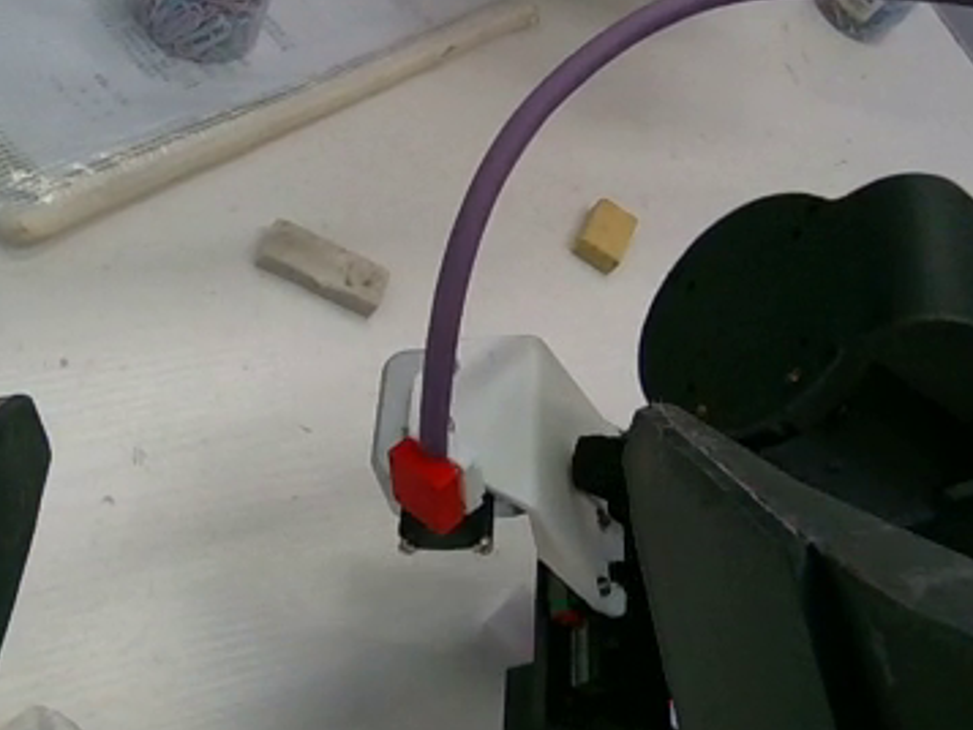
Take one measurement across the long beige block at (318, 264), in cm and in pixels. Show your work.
True size ≈ 5.7 cm
Edge pixels: (260, 237), (383, 296)
Apparent size = √((383 - 260)² + (296 - 237)²) = 136 px
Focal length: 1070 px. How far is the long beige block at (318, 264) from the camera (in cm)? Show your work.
Depth = focal length × true size / apparent size = 1070 × 5.7 / 136 = 44.8 cm
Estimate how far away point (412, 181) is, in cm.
50.3
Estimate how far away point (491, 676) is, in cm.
39.2
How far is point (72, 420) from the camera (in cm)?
38.5
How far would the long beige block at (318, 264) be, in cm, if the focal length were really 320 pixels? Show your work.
Depth = focal length × true size / apparent size = 320 × 5.7 / 136 = 13.4 cm
